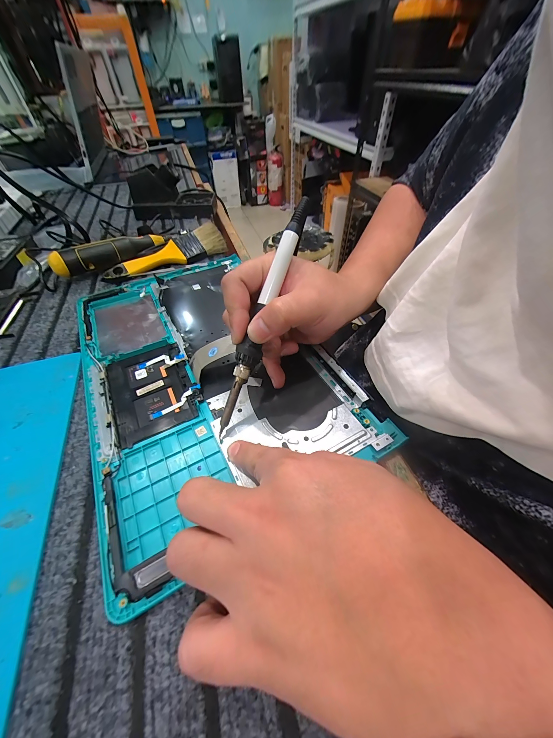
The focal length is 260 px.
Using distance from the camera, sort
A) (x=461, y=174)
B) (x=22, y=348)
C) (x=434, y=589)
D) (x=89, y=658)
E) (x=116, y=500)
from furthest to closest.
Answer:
(x=22, y=348) → (x=461, y=174) → (x=116, y=500) → (x=89, y=658) → (x=434, y=589)

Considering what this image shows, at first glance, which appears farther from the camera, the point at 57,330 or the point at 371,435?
the point at 57,330

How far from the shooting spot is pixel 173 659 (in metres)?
0.140

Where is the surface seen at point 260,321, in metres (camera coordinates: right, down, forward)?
(-0.012, -0.036, 0.195)

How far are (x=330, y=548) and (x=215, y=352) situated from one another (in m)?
0.195

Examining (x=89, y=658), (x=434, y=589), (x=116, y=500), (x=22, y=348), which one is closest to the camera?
(x=434, y=589)

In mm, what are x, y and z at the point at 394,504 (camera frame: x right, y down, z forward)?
(48, 56, 106)

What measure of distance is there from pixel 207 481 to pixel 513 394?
17.8cm

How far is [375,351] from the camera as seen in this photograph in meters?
0.241

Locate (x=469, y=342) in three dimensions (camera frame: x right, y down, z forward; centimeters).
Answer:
(12.3, -1.7, 16.5)

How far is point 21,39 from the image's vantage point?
906mm

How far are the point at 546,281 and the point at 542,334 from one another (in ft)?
0.087

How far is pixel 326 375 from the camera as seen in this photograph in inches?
10.41

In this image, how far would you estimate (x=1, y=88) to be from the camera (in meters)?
1.359

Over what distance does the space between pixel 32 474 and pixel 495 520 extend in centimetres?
34.3

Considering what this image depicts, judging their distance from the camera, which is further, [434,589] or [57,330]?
[57,330]

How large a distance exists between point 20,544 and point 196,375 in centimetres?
16.4

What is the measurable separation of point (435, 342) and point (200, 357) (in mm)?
208

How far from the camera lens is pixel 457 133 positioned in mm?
238

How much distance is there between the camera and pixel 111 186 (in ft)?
2.267

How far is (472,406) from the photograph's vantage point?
0.540 feet

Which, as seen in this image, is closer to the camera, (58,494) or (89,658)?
(89,658)

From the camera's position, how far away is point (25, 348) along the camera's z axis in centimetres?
29.6
